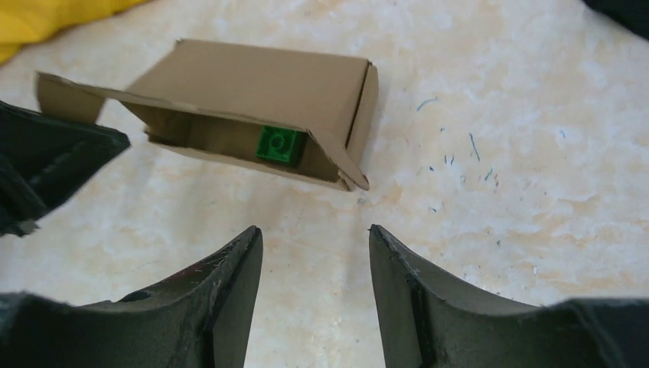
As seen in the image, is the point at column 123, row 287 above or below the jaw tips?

below

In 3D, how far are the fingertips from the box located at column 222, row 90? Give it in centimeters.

14.2 cm

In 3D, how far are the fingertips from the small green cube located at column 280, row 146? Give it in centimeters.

14.0 cm

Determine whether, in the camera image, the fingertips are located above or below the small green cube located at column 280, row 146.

below

